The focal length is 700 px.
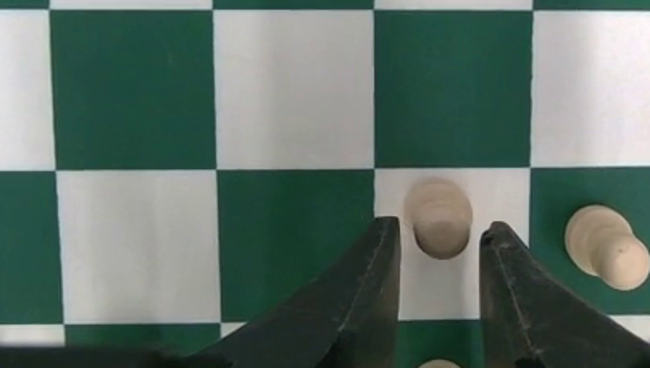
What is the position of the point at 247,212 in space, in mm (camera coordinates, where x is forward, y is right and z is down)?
(171, -17, 6)

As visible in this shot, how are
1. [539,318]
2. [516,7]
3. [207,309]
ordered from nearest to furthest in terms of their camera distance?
[539,318]
[516,7]
[207,309]

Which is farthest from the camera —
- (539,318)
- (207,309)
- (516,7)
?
(207,309)

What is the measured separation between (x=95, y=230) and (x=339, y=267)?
0.272 ft

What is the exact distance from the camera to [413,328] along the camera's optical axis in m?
0.170

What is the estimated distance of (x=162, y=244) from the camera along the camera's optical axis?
0.573 ft

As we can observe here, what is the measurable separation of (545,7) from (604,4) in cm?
1.4

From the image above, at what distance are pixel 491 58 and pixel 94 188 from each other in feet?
0.320

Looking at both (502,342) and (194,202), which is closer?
(502,342)

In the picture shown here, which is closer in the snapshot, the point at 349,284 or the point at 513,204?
the point at 349,284

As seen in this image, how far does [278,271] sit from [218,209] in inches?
0.81

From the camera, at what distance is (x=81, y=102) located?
0.172 metres

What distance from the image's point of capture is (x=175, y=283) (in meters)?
0.176

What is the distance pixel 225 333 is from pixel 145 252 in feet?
0.088

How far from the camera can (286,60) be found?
6.47 inches

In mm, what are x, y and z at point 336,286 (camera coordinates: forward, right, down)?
(106, 2, 15)

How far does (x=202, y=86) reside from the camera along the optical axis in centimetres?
16.8

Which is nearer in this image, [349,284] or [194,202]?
[349,284]

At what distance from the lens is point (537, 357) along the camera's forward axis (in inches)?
2.88

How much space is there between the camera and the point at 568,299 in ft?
0.310

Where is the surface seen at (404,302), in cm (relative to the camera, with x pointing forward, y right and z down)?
(16.9, 2.0, 2.9)

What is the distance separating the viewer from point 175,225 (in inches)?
6.83
